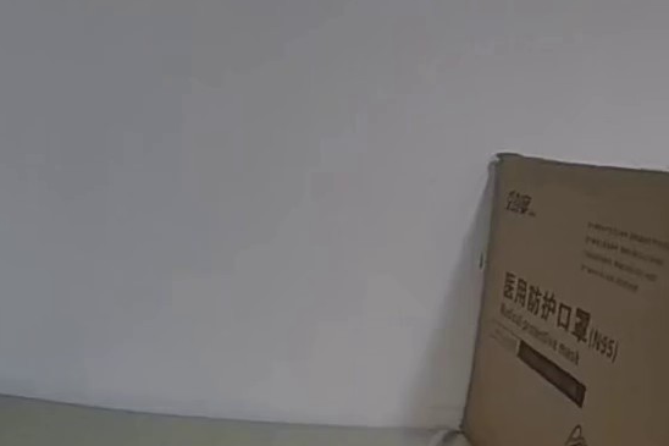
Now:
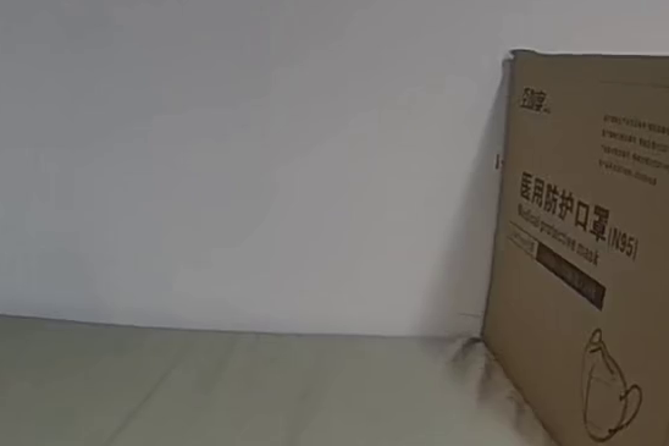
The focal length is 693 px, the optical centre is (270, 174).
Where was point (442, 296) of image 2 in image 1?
[424, 389]
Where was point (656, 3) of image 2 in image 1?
[638, 107]
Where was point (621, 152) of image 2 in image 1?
[604, 258]
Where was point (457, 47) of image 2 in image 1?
[446, 149]
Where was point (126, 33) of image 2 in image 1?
[126, 123]
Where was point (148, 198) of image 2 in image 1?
[140, 285]
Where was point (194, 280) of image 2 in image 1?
[182, 367]
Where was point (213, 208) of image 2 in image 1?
[203, 298]
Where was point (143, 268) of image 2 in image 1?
[132, 353]
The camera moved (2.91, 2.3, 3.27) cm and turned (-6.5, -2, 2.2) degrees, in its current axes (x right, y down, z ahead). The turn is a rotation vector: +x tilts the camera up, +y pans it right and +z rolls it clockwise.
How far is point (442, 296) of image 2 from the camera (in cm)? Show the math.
Same point in image 1: (424, 389)
Lens distortion: too large to triangulate
Depth ≈ 117.9 cm
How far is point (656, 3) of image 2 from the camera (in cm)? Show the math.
Same point in image 1: (638, 107)
Lens distortion: too large to triangulate
Depth ≈ 108.9 cm
